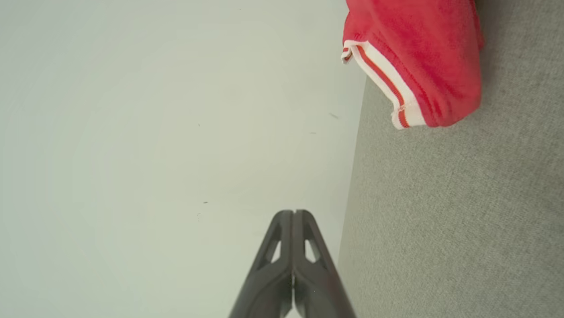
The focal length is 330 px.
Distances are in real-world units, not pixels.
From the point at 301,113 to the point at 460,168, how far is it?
40.6 cm

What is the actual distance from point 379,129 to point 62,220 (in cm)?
62.7

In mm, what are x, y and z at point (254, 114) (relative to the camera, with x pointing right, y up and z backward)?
(-47, 75, -577)

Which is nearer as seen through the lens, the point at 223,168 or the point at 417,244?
the point at 417,244

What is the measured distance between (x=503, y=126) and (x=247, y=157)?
0.485 meters

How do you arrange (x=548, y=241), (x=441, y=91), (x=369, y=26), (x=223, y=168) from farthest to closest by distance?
(x=223, y=168) → (x=369, y=26) → (x=441, y=91) → (x=548, y=241)

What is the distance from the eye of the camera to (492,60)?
16.3 cm

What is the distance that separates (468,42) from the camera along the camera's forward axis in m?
0.149

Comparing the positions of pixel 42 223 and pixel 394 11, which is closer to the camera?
pixel 394 11

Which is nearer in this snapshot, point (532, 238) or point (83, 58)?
point (532, 238)

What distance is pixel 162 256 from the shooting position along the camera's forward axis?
0.678 metres

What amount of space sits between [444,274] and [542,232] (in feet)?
0.256

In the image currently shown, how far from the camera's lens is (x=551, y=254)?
0.126 meters

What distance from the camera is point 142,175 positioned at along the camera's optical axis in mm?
608

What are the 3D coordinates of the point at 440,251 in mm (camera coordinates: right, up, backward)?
(101, -59, -201)

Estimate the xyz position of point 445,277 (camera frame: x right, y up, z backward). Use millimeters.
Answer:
(103, -74, -196)

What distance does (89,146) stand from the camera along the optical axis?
1.916ft

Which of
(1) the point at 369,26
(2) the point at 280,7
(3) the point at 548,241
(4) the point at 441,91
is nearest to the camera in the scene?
(3) the point at 548,241

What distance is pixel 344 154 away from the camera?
23.94 inches

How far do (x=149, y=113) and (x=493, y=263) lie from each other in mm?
541

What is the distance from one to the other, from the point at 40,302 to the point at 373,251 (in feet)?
2.620

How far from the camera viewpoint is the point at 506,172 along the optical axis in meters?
0.151

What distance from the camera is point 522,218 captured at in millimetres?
141
